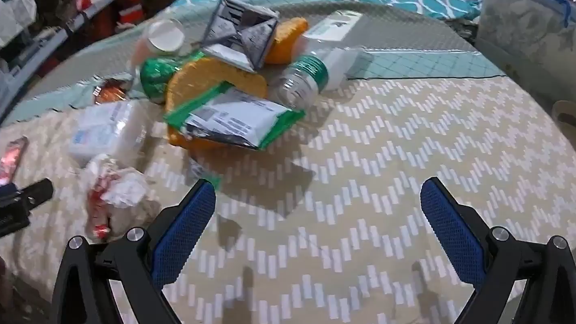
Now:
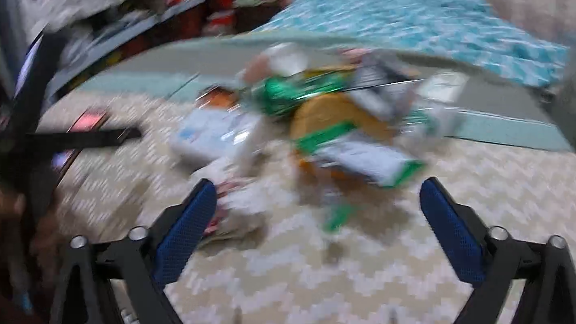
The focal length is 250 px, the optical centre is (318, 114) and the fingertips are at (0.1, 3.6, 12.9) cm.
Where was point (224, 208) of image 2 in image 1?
[109, 205]
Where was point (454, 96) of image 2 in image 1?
[351, 33]
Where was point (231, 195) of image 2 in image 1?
[111, 189]
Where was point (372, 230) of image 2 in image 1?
[270, 199]
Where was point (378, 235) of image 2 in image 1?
[277, 203]
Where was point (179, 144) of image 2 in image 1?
[75, 149]
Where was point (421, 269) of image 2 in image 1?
[332, 235]
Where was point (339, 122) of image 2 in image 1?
[215, 86]
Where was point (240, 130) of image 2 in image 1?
[120, 119]
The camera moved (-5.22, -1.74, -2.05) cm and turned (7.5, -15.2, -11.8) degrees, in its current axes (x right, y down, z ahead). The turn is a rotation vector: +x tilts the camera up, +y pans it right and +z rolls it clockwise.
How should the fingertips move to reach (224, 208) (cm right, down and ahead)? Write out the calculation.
Match in image 1: (109, 205)
Lens distortion: too large to triangulate
Depth by eye ≈ 16.9 cm
Right of the camera ≈ -7.0 cm
Down from the camera ≈ 7.1 cm
From the fingertips = (right, down, depth) - fingertips = (-7.0, 7.1, 16.9) - (0.1, 3.6, 12.9) = (-7.1, 3.5, 4.0) cm
Would the fingertips close on that exact spot? no
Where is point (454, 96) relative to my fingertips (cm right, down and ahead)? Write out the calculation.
Match in image 1: (351, 33)
Lens distortion: too large to triangulate
Depth by eye ≈ 28.2 cm
Right of the camera ≈ 17.3 cm
Down from the camera ≈ -2.2 cm
From the fingertips = (right, down, depth) - fingertips = (17.3, -2.2, 28.2) - (0.1, 3.6, 12.9) = (17.2, -5.8, 15.3) cm
Would the fingertips close on that exact spot? no
